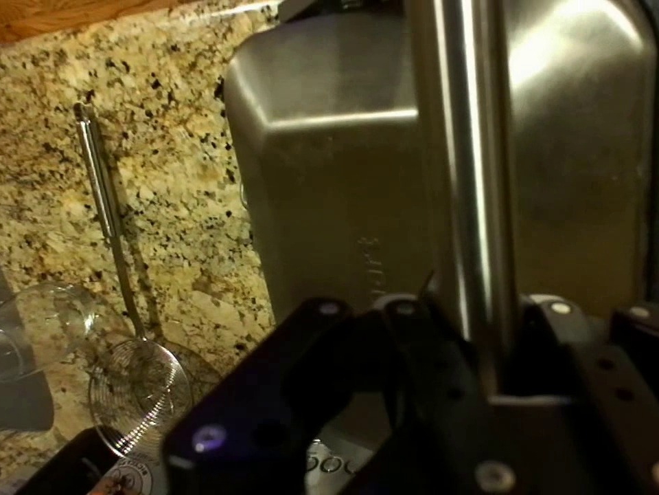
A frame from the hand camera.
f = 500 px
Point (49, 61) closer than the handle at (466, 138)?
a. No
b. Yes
a
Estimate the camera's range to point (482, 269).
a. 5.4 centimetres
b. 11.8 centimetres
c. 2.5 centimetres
b
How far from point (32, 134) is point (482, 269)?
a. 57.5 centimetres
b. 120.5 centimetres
a
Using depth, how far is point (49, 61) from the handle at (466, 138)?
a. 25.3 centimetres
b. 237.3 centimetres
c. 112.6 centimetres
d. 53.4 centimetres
d
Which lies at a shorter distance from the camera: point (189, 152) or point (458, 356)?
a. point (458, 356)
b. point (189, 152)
a
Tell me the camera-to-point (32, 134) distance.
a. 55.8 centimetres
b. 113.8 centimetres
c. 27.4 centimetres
a
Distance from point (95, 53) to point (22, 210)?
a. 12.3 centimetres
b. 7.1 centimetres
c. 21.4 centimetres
c
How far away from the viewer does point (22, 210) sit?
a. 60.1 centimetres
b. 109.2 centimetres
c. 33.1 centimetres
a
